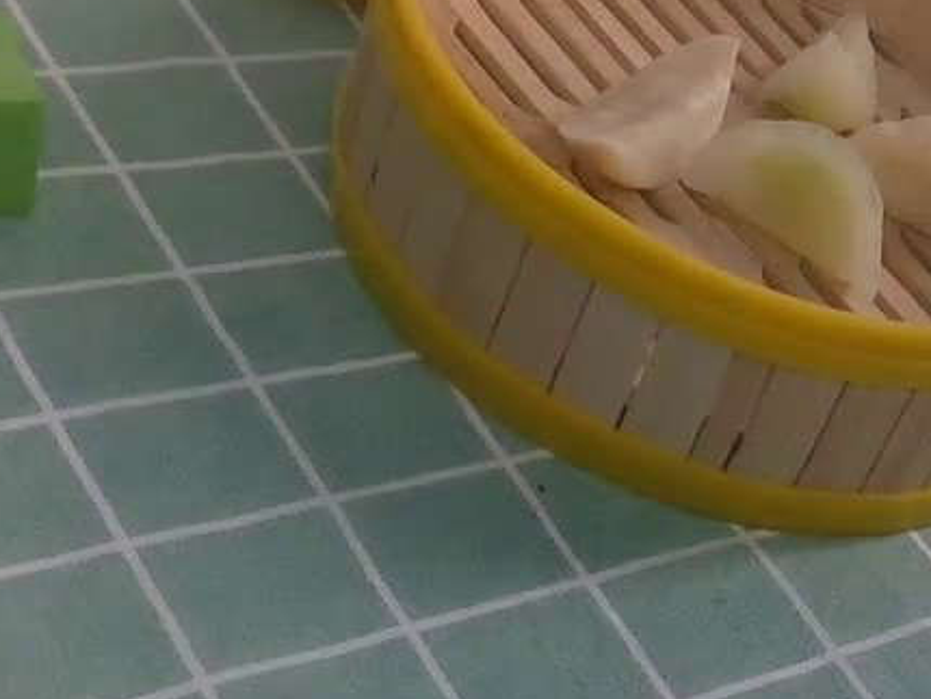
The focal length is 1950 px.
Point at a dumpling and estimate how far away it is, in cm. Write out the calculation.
Location: (778, 169)
Edge pixels: (724, 132), (880, 249)
Span in pixels = sqrt((880 - 724)^2 + (249 - 132)^2) = 195 px
True span ≈ 5.2 cm
Distance = focal length * true span / span in pixels = 1950 * 5.2 / 195 = 52.0 cm
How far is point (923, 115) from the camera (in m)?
0.594
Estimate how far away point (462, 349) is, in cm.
47.9
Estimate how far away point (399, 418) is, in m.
0.472
